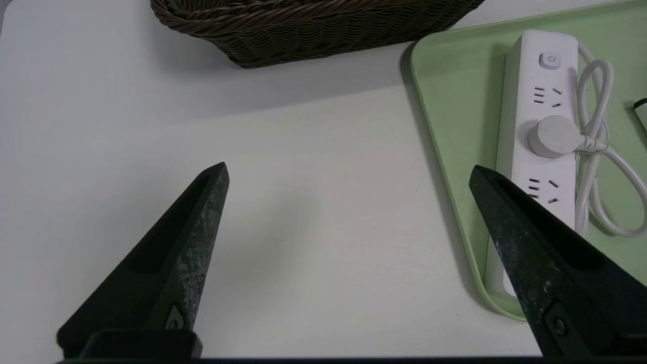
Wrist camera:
- If you stretched a string from the tray at (455, 126) straight to the white power strip at (543, 101), how long would it be? I need it in cm. A rough figure will do.
- 7 cm
- If you stretched a string from point (416, 252) straight to point (422, 312), how long would it be? I need it in cm. A rough figure will do.
- 5 cm
- If you stretched a string from point (177, 283) straight to point (430, 232), how long would it be? I need it in cm. A rough figure will do.
- 23 cm
